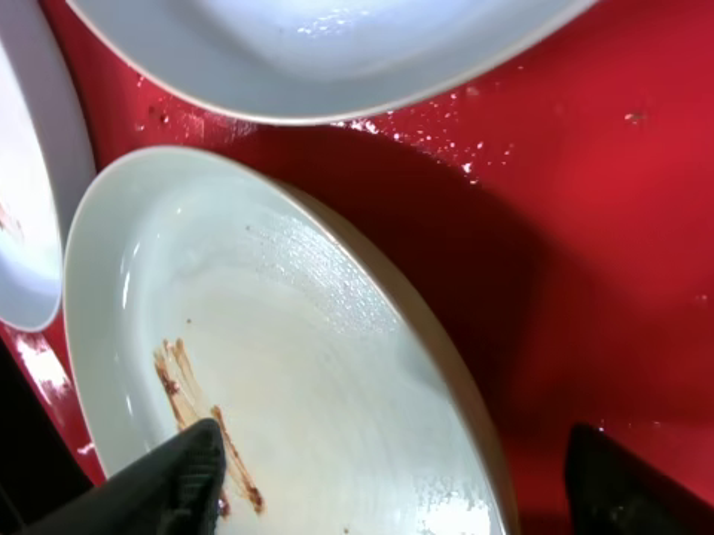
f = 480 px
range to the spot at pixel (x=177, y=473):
8 cm
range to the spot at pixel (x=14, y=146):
20 cm
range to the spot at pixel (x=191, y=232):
15 cm
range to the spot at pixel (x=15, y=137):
20 cm
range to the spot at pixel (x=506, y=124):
9 cm
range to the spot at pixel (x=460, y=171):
10 cm
